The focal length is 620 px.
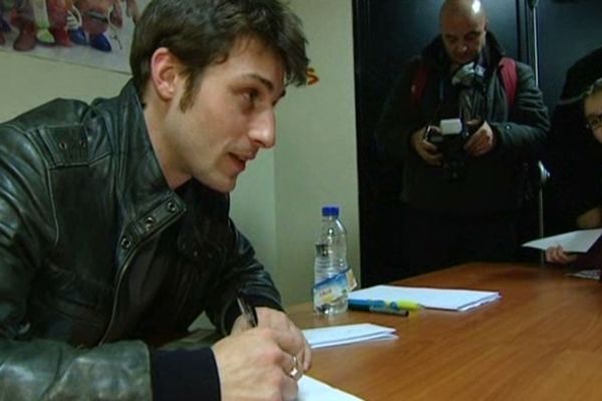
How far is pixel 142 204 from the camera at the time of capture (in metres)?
0.84

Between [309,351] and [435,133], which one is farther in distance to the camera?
[435,133]

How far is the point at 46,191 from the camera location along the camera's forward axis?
76cm

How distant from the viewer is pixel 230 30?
86 cm

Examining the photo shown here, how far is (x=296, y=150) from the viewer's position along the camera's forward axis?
2816mm

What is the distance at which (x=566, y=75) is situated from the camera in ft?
8.04

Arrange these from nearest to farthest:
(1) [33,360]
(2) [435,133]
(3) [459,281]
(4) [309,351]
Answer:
(1) [33,360]
(4) [309,351]
(3) [459,281]
(2) [435,133]

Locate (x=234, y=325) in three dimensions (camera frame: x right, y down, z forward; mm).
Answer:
(-109, 204, 1018)

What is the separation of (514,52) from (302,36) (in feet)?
5.99

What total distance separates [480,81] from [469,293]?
1.06 metres

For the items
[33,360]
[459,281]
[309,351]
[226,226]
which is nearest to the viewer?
[33,360]

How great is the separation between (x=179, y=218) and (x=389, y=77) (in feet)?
6.56

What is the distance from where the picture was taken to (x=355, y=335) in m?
1.00

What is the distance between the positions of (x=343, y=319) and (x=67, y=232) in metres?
0.58

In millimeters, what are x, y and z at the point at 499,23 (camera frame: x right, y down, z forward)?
(814, -727, 2559)

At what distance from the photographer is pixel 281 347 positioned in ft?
2.38

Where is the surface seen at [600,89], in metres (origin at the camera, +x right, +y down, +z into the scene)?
(0.81, -0.30, 1.69)

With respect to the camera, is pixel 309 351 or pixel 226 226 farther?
pixel 226 226

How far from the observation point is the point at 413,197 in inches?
90.9

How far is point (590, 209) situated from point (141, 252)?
5.01 ft

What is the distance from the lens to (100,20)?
1880mm

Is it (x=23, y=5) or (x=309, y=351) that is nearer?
(x=309, y=351)

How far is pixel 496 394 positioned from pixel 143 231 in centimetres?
49
